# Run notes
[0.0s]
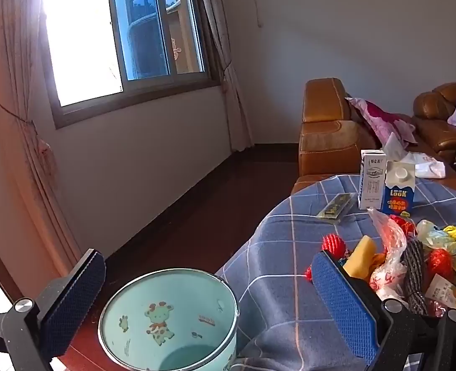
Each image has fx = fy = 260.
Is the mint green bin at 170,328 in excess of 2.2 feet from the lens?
no
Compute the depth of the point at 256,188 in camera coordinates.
7.2 feet
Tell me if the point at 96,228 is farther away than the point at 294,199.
yes
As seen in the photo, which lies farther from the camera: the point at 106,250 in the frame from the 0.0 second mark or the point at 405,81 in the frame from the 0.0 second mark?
the point at 405,81 in the frame from the 0.0 second mark
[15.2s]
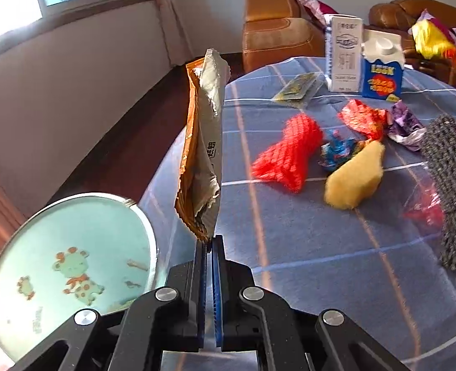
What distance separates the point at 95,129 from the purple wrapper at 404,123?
5.2 feet
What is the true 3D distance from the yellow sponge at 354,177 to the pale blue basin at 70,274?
1.3 feet
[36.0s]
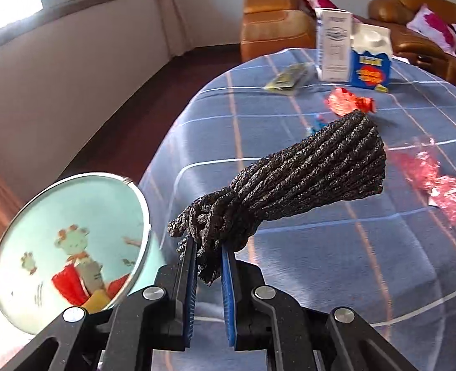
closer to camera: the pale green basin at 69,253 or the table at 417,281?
the table
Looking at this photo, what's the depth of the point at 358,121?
0.4 feet
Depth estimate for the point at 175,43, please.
7.4 feet
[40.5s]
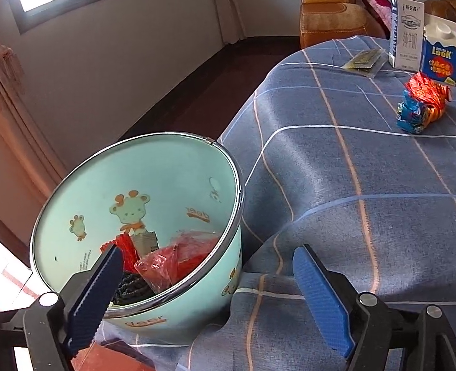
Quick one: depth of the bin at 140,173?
1.1 feet
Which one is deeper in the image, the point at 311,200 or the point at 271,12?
the point at 271,12
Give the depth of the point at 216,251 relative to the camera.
0.6 feet
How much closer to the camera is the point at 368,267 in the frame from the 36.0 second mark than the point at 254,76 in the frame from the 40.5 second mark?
5.8 feet
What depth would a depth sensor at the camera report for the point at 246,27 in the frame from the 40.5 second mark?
7.6 feet
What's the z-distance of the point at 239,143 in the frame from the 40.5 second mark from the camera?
1.1 feet
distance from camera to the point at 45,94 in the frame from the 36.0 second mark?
3.3 feet
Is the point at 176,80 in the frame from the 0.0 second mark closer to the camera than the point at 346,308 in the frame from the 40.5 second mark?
no
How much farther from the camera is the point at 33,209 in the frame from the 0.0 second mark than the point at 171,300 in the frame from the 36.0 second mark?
2.4 feet
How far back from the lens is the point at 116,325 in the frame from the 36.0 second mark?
0.2 feet
